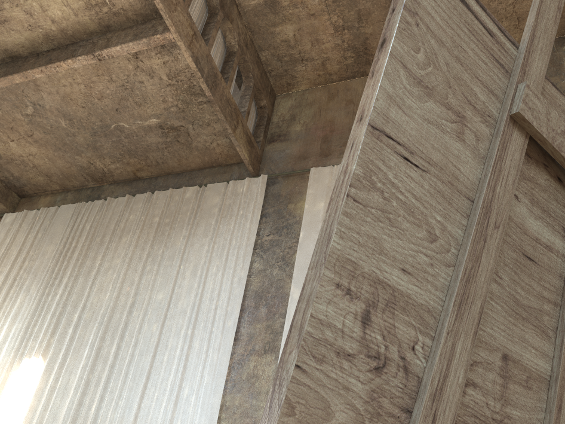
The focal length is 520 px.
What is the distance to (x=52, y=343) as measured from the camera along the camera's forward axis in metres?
10.7

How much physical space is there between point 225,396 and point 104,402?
242cm

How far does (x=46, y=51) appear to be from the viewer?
10.8m

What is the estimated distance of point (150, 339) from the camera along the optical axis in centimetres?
982

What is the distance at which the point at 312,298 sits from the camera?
0.43 metres

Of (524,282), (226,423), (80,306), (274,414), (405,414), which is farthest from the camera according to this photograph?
(80,306)

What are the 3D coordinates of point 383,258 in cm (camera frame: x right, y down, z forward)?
(9, 4, 48)

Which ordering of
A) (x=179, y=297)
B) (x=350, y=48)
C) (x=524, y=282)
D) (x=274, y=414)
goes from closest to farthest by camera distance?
(x=274, y=414)
(x=524, y=282)
(x=179, y=297)
(x=350, y=48)

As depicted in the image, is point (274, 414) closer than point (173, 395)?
Yes

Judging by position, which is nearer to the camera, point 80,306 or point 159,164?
point 80,306

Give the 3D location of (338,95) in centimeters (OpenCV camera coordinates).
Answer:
(130, -266, 1273)

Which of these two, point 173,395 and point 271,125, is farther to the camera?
point 271,125

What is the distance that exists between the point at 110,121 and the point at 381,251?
12356 millimetres

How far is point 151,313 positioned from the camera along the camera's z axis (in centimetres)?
1017

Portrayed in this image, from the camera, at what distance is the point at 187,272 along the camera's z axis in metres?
10.6

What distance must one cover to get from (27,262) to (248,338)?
656 cm

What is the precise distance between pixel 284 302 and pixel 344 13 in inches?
249

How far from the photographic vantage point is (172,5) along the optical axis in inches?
368

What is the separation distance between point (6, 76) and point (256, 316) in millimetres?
6769

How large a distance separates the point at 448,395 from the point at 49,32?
11.5 metres

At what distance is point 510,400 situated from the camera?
1.78ft

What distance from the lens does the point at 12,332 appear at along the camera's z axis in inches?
443

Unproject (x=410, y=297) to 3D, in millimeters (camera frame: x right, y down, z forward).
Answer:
(121, 80, 489)
